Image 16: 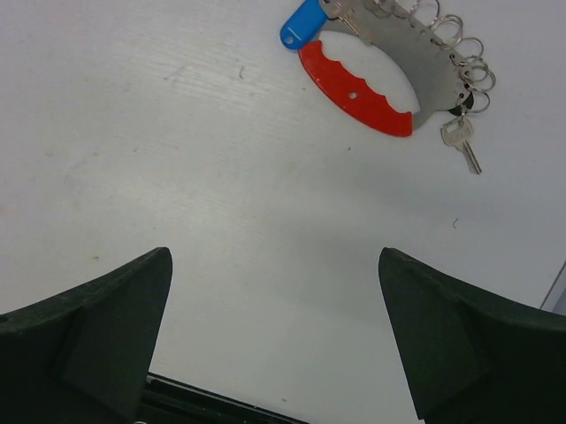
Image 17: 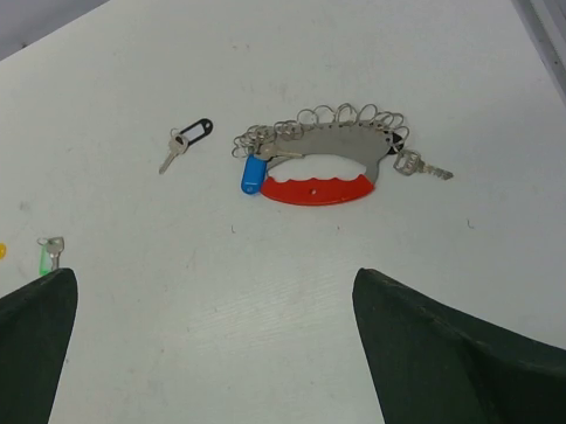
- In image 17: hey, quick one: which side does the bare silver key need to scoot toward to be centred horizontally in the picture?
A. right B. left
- B
